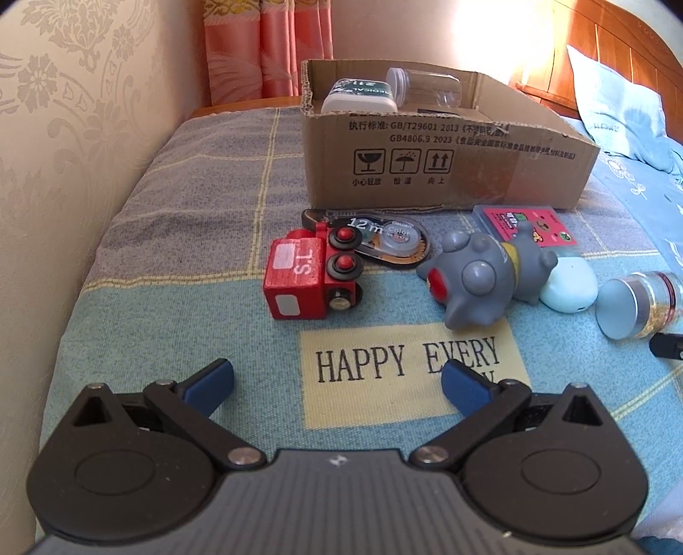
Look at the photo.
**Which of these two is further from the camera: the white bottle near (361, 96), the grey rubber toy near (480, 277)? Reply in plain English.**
I think the white bottle.

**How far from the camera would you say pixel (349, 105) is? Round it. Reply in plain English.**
Around 23 cm.

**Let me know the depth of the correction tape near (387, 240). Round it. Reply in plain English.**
About 19 cm.

